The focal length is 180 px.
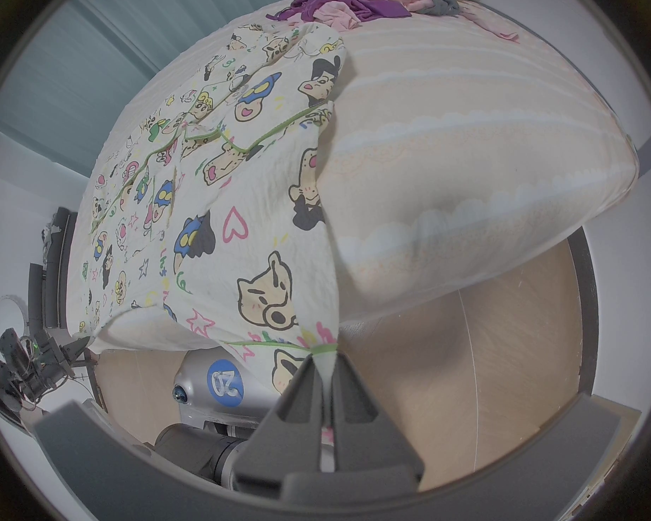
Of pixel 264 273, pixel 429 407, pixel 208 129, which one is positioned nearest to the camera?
pixel 264 273

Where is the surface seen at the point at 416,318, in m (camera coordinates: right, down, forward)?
(0.255, 0.163, 0.472)

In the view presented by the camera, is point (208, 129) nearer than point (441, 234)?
No

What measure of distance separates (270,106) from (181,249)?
5.46 inches

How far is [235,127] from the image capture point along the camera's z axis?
12.6cm

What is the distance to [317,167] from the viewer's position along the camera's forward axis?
0.12 meters

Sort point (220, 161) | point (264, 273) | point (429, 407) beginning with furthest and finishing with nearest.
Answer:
1. point (429, 407)
2. point (220, 161)
3. point (264, 273)

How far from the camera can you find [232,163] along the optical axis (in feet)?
0.42

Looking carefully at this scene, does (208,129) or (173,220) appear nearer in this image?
(173,220)

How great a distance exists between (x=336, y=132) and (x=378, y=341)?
50.6 centimetres

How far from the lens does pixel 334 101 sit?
0.423 ft

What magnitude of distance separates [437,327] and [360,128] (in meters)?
0.53

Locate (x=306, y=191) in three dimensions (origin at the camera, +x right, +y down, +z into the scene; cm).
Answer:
(-1.3, -4.5, 11.5)

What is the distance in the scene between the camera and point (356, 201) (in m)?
0.11

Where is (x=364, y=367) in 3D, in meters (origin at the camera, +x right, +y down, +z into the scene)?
(0.112, 0.305, 0.478)

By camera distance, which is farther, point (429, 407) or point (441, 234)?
point (429, 407)

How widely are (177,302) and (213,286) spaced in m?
0.05

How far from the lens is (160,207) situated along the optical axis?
0.490 feet

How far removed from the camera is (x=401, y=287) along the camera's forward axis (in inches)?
4.82

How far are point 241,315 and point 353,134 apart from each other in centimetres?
14.4

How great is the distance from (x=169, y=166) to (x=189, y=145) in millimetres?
44

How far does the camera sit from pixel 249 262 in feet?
0.35

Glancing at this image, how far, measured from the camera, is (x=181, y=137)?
16.8 centimetres
